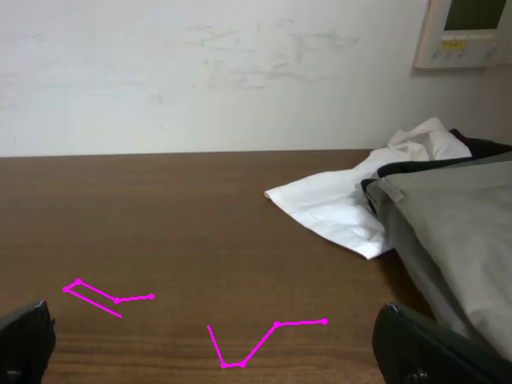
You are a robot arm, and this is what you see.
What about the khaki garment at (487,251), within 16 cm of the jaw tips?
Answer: no
